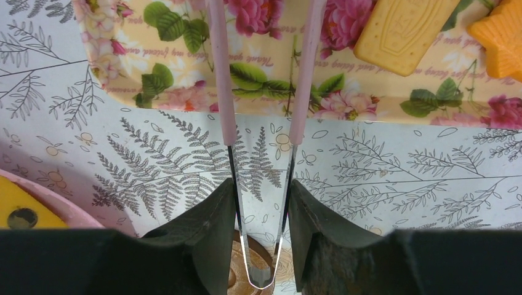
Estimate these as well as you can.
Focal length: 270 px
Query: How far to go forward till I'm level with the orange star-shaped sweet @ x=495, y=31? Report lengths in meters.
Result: ~0.042m
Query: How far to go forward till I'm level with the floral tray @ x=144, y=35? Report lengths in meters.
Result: ~0.064m
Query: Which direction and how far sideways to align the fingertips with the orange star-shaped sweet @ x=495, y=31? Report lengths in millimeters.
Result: right: 111mm
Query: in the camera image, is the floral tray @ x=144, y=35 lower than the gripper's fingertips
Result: no
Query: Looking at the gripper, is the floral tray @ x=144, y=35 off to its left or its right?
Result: left
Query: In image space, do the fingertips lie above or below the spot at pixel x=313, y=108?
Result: below
